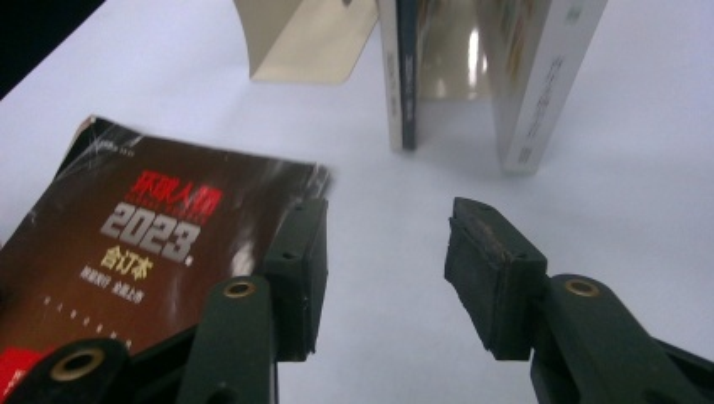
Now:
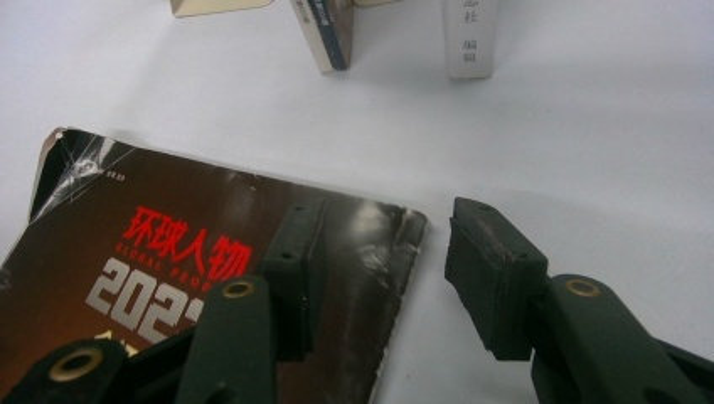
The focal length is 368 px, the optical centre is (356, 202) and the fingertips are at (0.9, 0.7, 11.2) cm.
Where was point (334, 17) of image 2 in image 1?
[414, 112]
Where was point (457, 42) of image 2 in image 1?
[516, 146]
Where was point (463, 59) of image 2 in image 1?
[519, 159]
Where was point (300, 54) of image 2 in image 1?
[373, 132]
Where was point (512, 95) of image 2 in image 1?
[555, 190]
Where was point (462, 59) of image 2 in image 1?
[517, 158]
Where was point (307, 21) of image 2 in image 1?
[395, 113]
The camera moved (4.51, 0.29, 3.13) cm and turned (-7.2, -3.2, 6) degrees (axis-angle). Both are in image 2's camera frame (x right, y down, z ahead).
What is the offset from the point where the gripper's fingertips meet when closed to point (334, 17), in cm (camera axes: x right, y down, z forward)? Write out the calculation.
In image 1: (414, 112)
Lens distortion: small
Without the rotation = (414, 112) rotated by (7.2, 3.2, -6) degrees = (425, 53)
Shift in x = 425 - 334 = 91 px
Pixels from centre = 425 - 356 = 69 px
Depth = (focal length · move right - pixels from centre · move ahead) / shift = (368 · 4.51 - 69 · 3.13) / 91 = (1659.68 - 215.97) / 91 = 1443.71 / 91 = 15.9 cm
Right of the camera = (x - centre x) · depth / focal length = (334 - 356) · 15.9 / 368 = -1.0 cm
Down from the camera = (y - centre y) · depth / focal length = (17 - 202) · 15.9 / 368 = -8.0 cm
Offset = (right, down, depth) - fingertips = (-1.0, -8.0, 15.9) - (0.9, 0.7, 11.2) = (-1.9, -8.7, 4.7) cm
If I closed now, would that point be between the fingertips? no
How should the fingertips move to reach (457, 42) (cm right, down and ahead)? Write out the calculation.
In image 1: (516, 146)
Lens distortion: small
Without the rotation = (516, 146) rotated by (7.2, 3.2, -6) degrees = (537, 77)
Shift in x = 537 - 457 = 80 px
Pixels from centre = 537 - 356 = 181 px
Depth = (focal length · move right - pixels from centre · move ahead) / shift = (368 · 4.51 - 181 · 3.13) / 80 = (1659.68 - 566.53) / 80 = 1093.15 / 80 = 13.7 cm
Right of the camera = (x - centre x) · depth / focal length = (457 - 356) · 13.7 / 368 = 3.8 cm
Down from the camera = (y - centre y) · depth / focal length = (42 - 202) · 13.7 / 368 = -6.0 cm
Offset = (right, down, depth) - fingertips = (3.8, -6.0, 13.7) - (0.9, 0.7, 11.2) = (2.9, -6.7, 2.5) cm
If I closed now, would that point be between the fingertips? no
